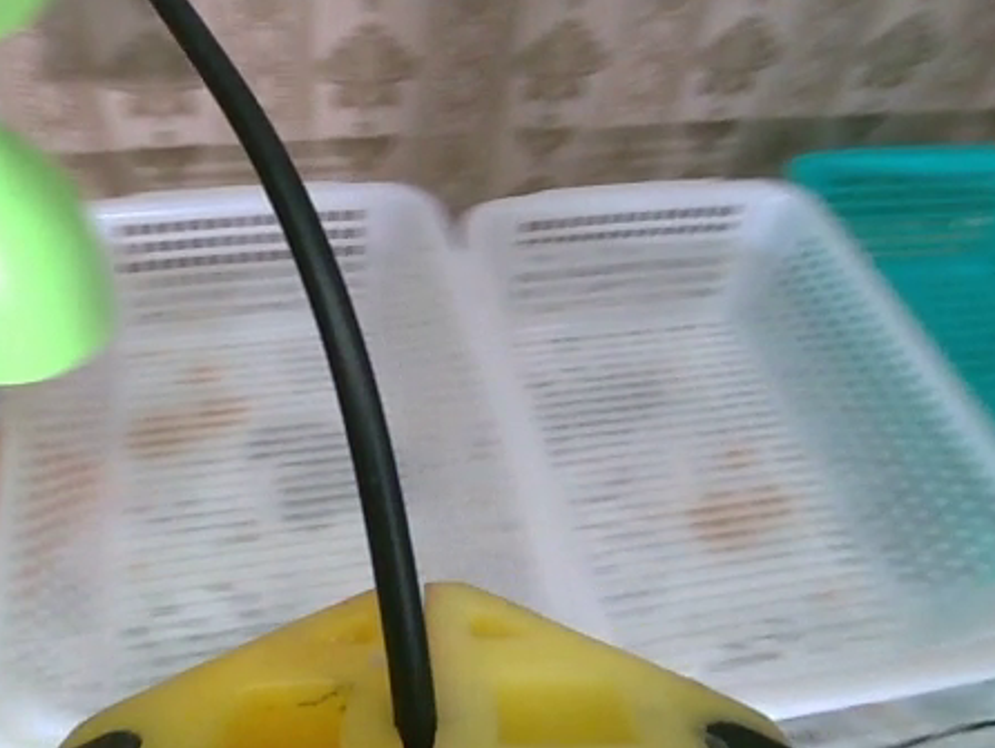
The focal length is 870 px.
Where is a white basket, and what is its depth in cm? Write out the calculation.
Pixel: (797, 521)
Edge pixels: (550, 192), (920, 691)
Size in the image = √((920 − 550)² + (691 − 192)²) = 621 px
Physical size ≈ 35.9 cm
Distance from the camera = focal length × physical size ÷ size in the image = 870 × 35.9 ÷ 621 = 50.3 cm
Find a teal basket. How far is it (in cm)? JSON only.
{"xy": [991, 237], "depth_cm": 73.8}
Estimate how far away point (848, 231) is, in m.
0.718
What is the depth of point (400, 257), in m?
0.600
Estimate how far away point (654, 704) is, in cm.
6.6
